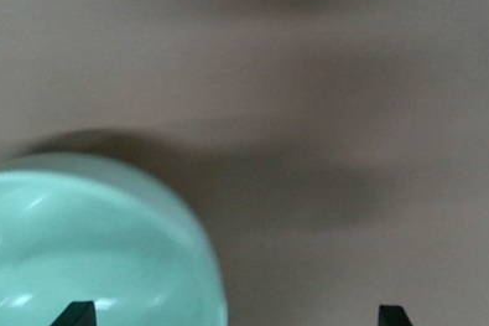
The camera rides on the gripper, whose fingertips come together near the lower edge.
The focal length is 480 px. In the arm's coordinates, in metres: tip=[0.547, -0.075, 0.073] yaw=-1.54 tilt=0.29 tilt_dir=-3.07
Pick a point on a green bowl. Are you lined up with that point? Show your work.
Green bowl: pixel (46, 281)
Going straight down, the gripper lands at: (247, 198)
Gap right in the picture ≈ -0.099 m
Gap up in the picture ≈ -0.037 m
Picture right, in the arm's axes = (cos(yaw), sin(yaw)) = (cos(-1.54), sin(-1.54)) = (0.031, -1.000)
Picture up, in the arm's axes = (-sin(yaw), cos(yaw)) = (1.000, 0.031)
Move = gap right * picture right + gap up * picture up = -0.099 * (0.031, -1.000) + (-0.037) * (1.000, 0.031) = (-0.040, 0.098) m
Target = tip + move = (0.547, -0.075) + (-0.040, 0.098) = (0.507, 0.023) m
Length of the move = sqrt((-0.040)^2 + 0.098^2) = 0.106 m
Lined up (within 0.02 m)? 0.106 >= 0.02, so no
